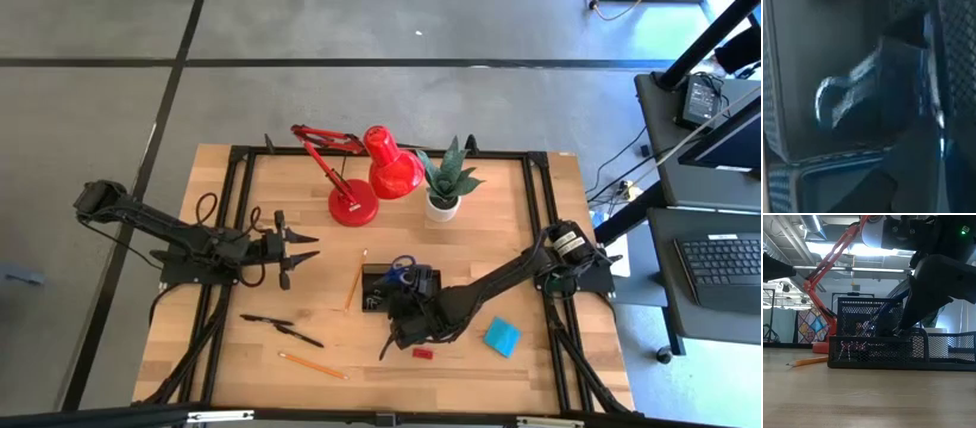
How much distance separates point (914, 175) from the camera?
0.072 m

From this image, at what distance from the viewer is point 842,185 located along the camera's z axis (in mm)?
139

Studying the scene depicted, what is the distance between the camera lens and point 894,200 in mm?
65

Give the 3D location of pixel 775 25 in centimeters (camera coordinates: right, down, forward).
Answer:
(-3.1, -2.7, 14.2)

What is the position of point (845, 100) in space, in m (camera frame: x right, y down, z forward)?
(-0.008, -0.002, 0.145)

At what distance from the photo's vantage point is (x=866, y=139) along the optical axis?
146mm

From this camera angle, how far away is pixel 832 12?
5.85 inches

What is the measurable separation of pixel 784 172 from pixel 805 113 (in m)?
0.020

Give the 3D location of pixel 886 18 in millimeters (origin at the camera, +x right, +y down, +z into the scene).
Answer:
(7, -32, 150)

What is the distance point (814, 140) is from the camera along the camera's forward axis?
0.143 meters

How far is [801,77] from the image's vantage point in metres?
0.145

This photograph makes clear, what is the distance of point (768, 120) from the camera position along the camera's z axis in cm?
13.9

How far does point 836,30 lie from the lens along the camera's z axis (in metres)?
0.149

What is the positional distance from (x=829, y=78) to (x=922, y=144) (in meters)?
0.068
